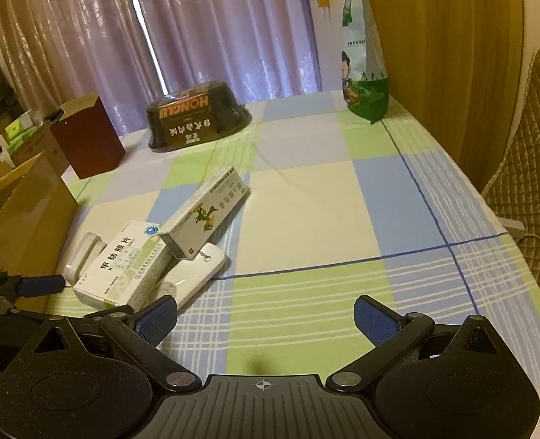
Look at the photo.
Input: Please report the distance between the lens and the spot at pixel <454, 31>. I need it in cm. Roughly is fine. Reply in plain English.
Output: In this image, the depth of the spot at pixel <454, 31> is roughly 45 centimeters.
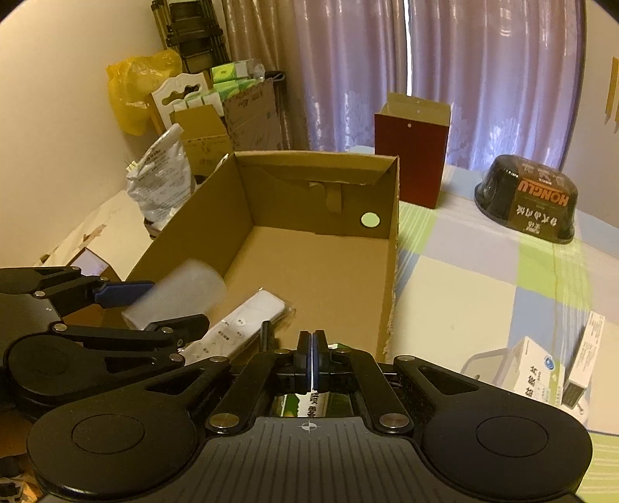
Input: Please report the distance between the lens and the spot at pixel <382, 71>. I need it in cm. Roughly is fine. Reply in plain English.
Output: In this image, the depth of the spot at pixel <382, 71> is roughly 114 centimeters.
